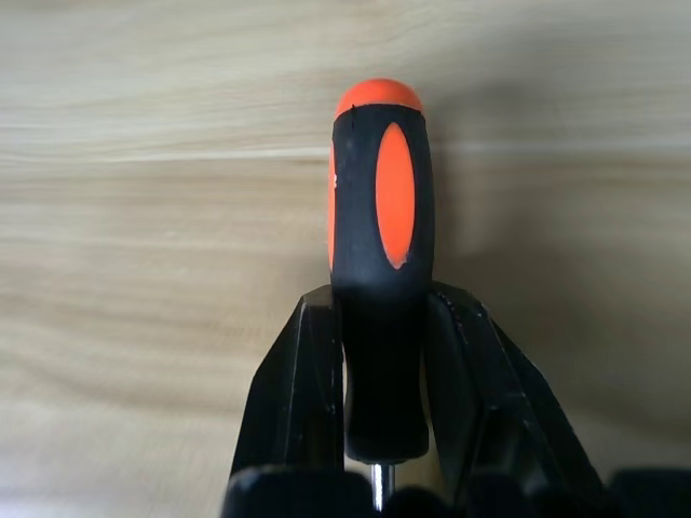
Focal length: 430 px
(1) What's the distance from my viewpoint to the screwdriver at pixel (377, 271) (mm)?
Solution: Roughly 86mm.
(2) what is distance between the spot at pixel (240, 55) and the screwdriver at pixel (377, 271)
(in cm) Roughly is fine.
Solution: It's about 12cm.
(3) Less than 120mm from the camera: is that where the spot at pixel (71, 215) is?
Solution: no
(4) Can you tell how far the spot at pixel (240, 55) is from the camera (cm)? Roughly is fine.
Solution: I'd say 16cm.
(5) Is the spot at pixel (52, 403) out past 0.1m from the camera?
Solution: yes
